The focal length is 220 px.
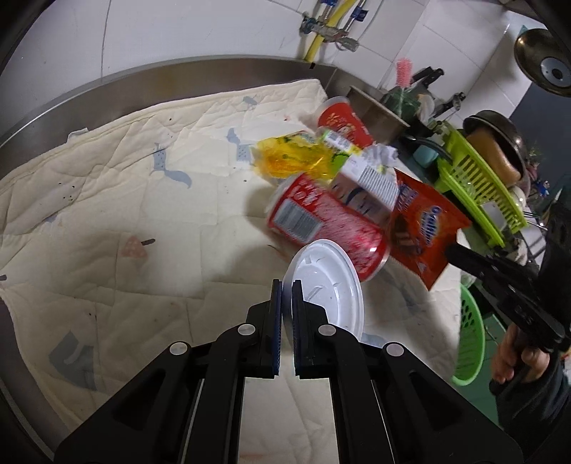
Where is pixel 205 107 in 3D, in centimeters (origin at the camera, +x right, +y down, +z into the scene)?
(-11.1, -16.6, 25.0)

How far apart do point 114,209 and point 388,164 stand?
387 mm

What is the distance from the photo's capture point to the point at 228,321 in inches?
6.23

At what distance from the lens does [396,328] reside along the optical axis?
0.208 meters

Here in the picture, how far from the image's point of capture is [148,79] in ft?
0.499

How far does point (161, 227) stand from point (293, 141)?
0.181m

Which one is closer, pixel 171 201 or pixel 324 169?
pixel 171 201

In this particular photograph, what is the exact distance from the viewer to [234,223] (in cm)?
21.5

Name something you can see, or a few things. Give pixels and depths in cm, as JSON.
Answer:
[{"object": "white lid", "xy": [326, 285], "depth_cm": 15.8}]

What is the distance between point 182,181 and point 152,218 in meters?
0.059

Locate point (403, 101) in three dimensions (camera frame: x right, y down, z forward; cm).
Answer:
(36.6, -40.8, 53.3)

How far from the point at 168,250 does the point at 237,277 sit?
0.066 m

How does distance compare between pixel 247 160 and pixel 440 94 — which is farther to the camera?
pixel 440 94

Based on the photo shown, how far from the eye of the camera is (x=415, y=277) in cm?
26.6

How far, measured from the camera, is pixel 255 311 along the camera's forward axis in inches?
3.74

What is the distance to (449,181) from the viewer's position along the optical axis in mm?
499

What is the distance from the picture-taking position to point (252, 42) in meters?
0.253
